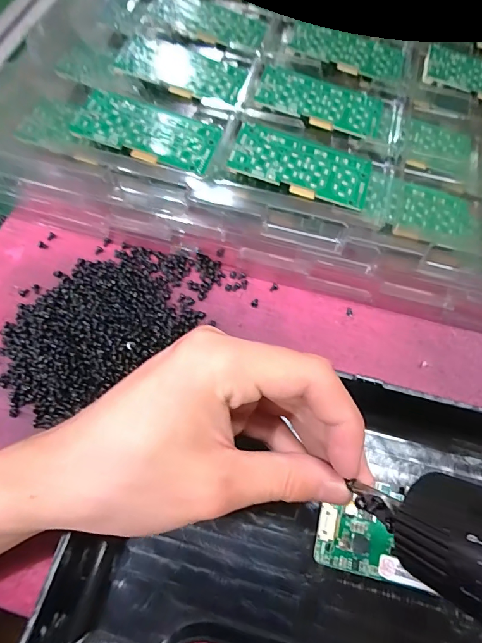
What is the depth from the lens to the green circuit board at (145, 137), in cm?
27.5
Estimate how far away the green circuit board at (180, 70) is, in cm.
30.4
